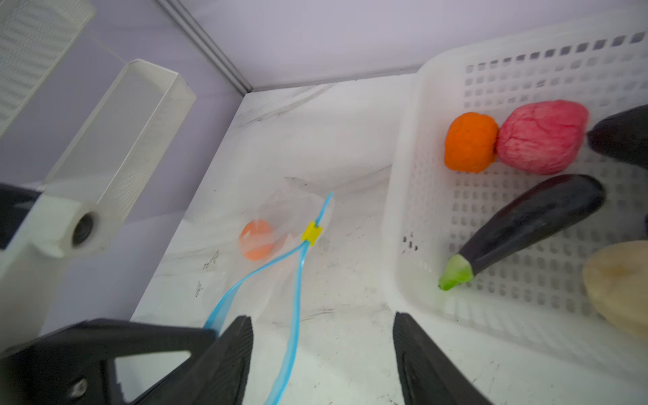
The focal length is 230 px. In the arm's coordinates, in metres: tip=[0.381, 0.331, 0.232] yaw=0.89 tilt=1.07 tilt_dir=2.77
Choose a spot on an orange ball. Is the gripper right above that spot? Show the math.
Orange ball: pixel (470, 141)
Spot straight below the gripper: (407, 330)
Gap right in the picture ≈ 0.108 m
Gap up in the picture ≈ 0.166 m
Picture right, in the arm's axes = (cos(yaw), sin(yaw)) = (cos(0.89), sin(0.89)) = (0.629, 0.777)
Picture up, in the arm's axes = (-sin(yaw), cos(yaw)) = (-0.777, 0.629)
Move = gap right × picture right + gap up × picture up = 0.108 × (0.629, 0.777) + 0.166 × (-0.777, 0.629) = (-0.061, 0.188) m
Goal = tip + move = (0.381, 0.331) + (-0.061, 0.188) = (0.320, 0.519) m
Length of the move = √((-0.061)² + 0.188²) = 0.198 m
Lined up (within 0.02 m)? 0.198 ≥ 0.02, so no
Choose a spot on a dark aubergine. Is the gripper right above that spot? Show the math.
Dark aubergine: pixel (533, 218)
Spot straight below the gripper: (407, 330)
Gap right in the picture ≈ 0.134 m
Gap up in the picture ≈ 0.082 m
Picture right, in the arm's axes = (cos(yaw), sin(yaw)) = (cos(0.89), sin(0.89)) = (0.629, 0.777)
Picture up, in the arm's axes = (-sin(yaw), cos(yaw)) = (-0.777, 0.629)
Move = gap right × picture right + gap up × picture up = 0.134 × (0.629, 0.777) + 0.082 × (-0.777, 0.629) = (0.021, 0.156) m
Goal = tip + move = (0.381, 0.331) + (0.021, 0.156) = (0.402, 0.487) m
Length of the move = √(0.021² + 0.156²) = 0.157 m
Lined up (within 0.02 m)? 0.157 ≥ 0.02, so no
